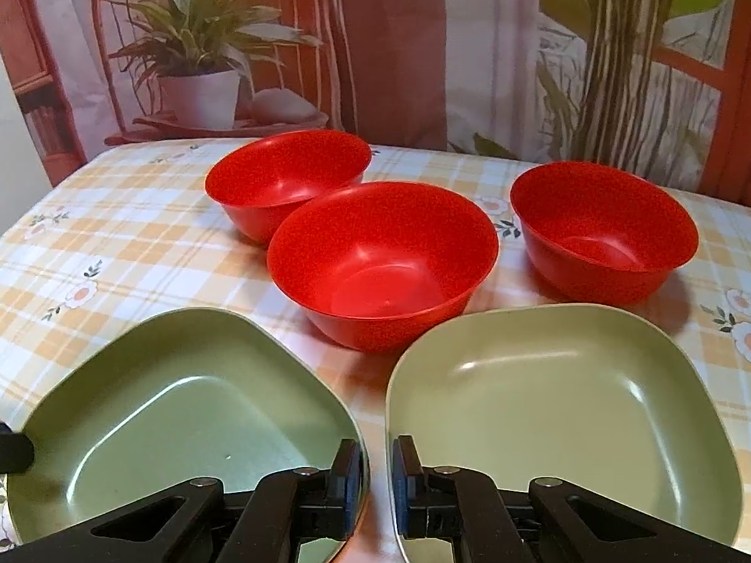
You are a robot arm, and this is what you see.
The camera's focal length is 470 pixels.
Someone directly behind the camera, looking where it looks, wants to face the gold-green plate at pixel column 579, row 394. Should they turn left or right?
right
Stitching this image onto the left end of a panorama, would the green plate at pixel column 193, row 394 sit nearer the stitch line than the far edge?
no
